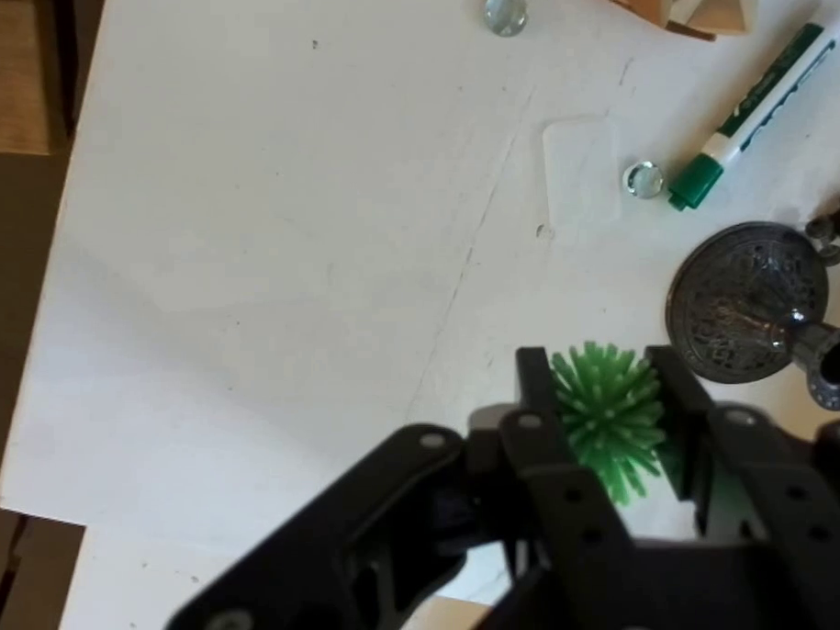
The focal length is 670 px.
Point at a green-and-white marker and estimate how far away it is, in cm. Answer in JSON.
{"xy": [835, 17], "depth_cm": 31.2}
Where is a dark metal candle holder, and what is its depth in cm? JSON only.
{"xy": [750, 288], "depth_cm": 35.2}
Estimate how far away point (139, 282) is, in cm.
31.4
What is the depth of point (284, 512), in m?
0.369
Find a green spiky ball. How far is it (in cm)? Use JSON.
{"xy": [607, 385], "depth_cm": 15.7}
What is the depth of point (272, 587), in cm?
8.6
